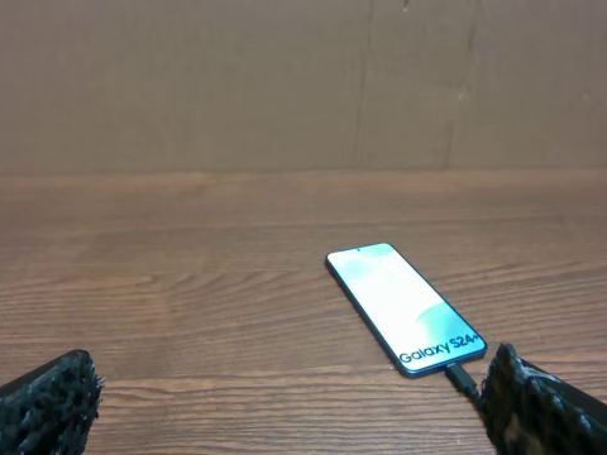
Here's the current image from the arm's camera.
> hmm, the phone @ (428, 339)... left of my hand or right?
It's right for the phone @ (428, 339).
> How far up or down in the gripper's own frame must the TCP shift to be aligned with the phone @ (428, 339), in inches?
It's 5.7 inches down in the gripper's frame.
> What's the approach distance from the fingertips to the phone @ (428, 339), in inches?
I'd say 7.0 inches.
